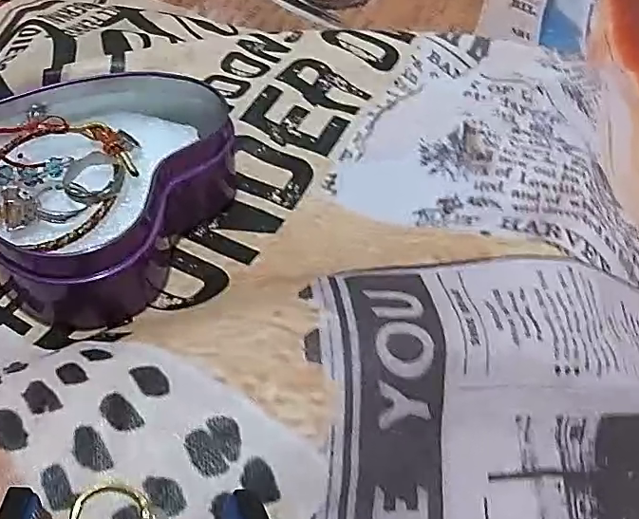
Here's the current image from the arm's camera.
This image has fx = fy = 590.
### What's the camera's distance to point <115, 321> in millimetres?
177

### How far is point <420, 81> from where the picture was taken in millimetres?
299

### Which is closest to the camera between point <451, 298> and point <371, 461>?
point <371, 461>

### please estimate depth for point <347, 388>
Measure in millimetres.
141

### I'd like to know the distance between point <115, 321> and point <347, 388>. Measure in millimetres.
81

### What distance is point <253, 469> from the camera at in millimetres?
124

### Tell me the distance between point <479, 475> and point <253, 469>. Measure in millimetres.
61

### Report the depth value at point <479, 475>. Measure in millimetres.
143

